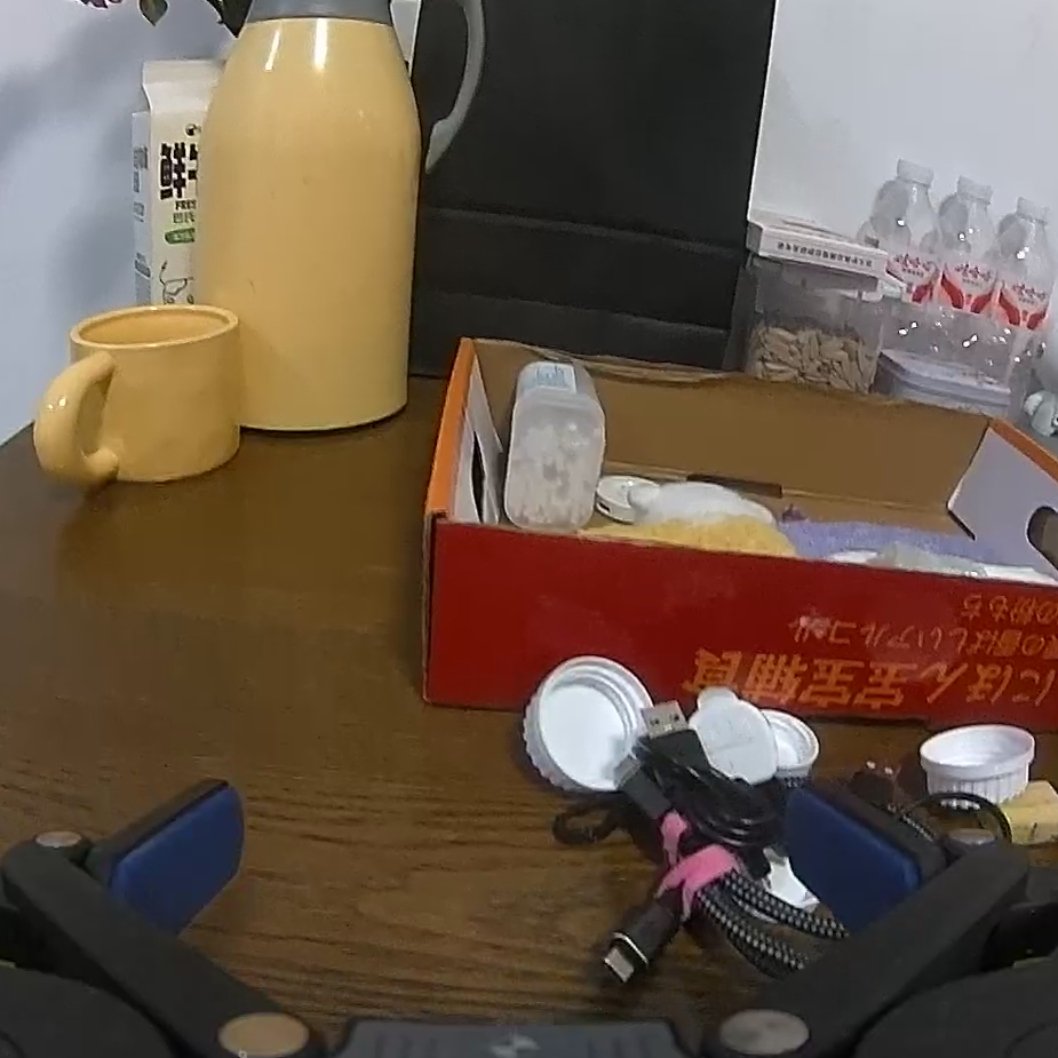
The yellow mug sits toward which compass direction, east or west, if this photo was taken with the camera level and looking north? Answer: West.
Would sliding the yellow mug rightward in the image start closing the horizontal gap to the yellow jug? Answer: Yes.
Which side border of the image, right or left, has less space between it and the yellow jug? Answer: Left.
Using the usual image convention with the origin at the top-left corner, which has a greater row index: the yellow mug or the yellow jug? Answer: The yellow mug.
